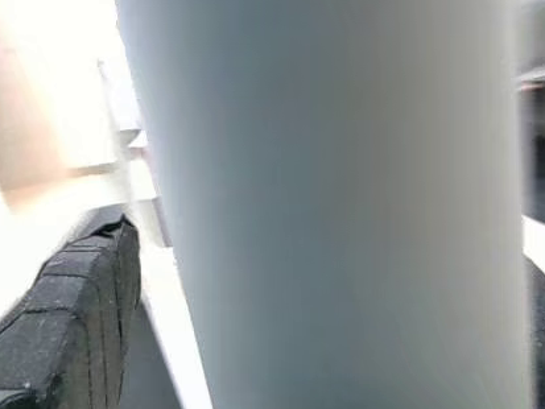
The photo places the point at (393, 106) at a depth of 48 mm.
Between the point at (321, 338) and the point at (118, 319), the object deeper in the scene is the point at (118, 319).
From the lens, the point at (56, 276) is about 75 mm away.
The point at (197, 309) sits 61 mm from the camera.
